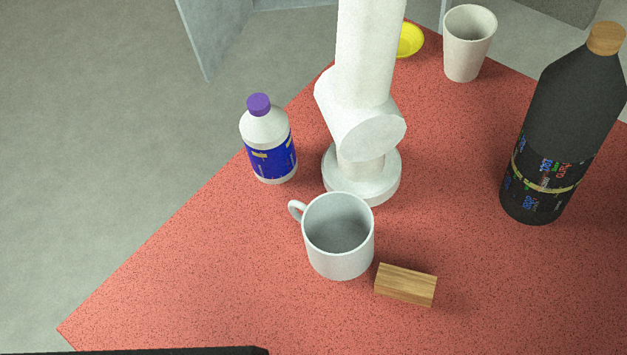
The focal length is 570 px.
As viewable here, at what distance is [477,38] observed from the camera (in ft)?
2.92

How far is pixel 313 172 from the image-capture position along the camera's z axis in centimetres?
84.4

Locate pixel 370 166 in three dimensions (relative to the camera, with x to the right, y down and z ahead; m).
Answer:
(0.077, -0.014, 0.758)

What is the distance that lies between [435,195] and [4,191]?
1741 millimetres

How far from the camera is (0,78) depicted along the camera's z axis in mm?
2302

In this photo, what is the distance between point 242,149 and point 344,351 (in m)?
0.35

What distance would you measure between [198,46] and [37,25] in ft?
2.98

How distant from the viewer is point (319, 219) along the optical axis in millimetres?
769

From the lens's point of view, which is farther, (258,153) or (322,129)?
(322,129)

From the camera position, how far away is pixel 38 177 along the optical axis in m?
2.02

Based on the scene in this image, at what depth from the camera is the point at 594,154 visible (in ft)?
2.08

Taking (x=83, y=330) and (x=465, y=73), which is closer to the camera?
(x=83, y=330)

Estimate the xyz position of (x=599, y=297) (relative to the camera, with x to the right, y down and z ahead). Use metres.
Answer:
(0.357, 0.150, 0.707)

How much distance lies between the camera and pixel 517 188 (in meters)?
0.72

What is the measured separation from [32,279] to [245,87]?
986 millimetres

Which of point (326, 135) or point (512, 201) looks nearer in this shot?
point (512, 201)

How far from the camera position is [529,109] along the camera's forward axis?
25.00 inches
